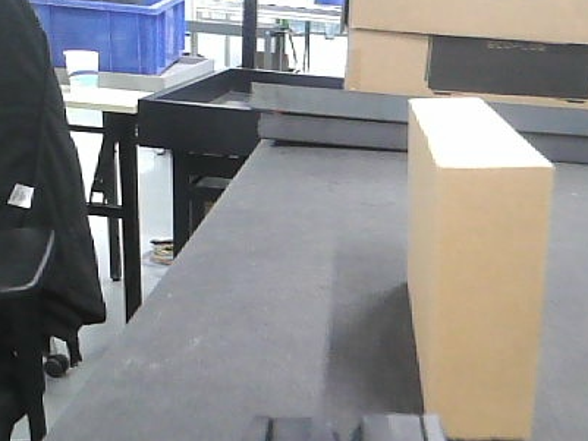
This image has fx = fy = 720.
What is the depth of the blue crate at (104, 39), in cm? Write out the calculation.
Real size ≈ 14.7 cm
Edges: (104, 69), (105, 1)
Size in pixels = √((105 - 104)² + (69 - 1)²) = 68 px
Depth = focal length · real size / size in pixels = 720 · 14.7 / 68 = 155.6 cm
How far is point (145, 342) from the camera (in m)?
0.477
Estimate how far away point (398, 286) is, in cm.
58.6
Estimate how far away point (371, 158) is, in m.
1.006
